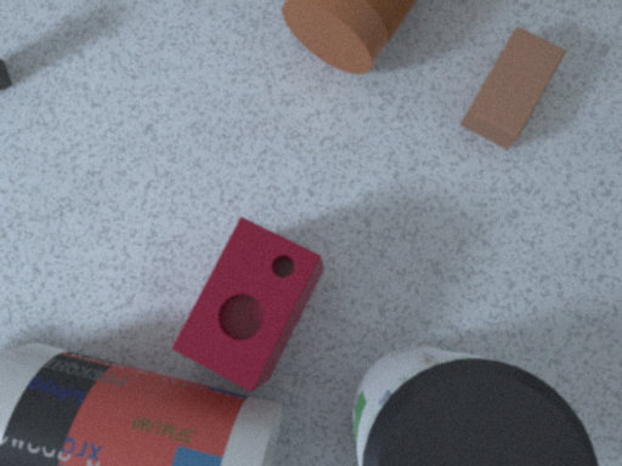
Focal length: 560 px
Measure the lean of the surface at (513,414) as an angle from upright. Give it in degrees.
~90 degrees

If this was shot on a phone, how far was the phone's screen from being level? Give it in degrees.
~10 degrees

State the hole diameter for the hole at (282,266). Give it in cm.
~1.0 cm

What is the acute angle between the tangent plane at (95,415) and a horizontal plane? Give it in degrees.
~28 degrees

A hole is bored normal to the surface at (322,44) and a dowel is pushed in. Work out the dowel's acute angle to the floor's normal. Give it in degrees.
~90 degrees

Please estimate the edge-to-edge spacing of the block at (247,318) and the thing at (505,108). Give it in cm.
~10.4 cm

